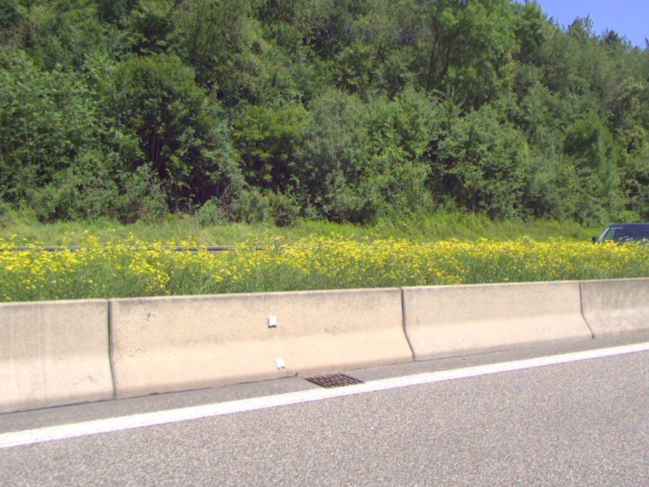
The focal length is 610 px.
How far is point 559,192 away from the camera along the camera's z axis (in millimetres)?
55029

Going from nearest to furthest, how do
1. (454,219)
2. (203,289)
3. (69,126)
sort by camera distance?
(203,289), (69,126), (454,219)

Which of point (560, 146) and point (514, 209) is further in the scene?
point (560, 146)

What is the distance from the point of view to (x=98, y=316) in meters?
5.28

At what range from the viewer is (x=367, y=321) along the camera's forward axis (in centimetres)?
708

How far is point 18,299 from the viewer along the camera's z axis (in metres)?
4.92

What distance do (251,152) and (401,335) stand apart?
36.4 meters

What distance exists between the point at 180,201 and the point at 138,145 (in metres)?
4.32

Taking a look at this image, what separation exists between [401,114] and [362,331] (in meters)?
38.5

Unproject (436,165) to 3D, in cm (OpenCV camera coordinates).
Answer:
(814, -559, 4529)

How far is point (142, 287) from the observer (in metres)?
5.74

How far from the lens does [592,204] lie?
56.4 meters

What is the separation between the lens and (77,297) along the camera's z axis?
5219 mm

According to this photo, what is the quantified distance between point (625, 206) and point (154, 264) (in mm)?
60920

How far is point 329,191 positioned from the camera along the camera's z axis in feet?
125

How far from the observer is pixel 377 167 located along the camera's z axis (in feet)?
135

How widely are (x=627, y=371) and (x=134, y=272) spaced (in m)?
5.33

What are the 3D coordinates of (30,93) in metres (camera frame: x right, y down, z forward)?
(-15.32, -7.49, 30.31)

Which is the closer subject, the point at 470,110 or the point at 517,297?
the point at 517,297

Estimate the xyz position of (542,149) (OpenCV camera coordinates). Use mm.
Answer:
(20804, -8729, 59706)

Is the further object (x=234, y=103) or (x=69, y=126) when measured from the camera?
(x=234, y=103)

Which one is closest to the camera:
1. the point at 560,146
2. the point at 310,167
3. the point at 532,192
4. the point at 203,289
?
the point at 203,289

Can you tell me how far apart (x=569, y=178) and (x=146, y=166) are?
120 feet
